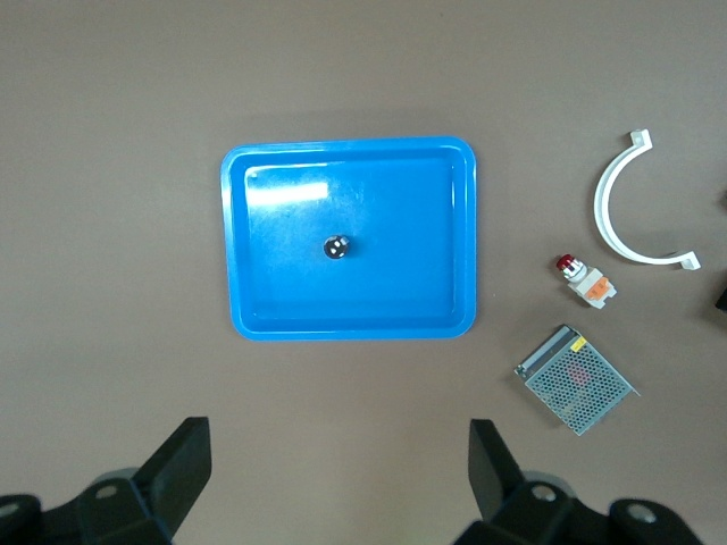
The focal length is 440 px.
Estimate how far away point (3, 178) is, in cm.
62.4
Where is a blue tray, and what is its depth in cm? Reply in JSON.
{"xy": [392, 195], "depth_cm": 60.2}
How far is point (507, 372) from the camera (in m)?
0.63
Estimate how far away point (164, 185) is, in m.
0.61
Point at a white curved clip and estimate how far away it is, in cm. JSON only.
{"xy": [640, 136], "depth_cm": 55.8}
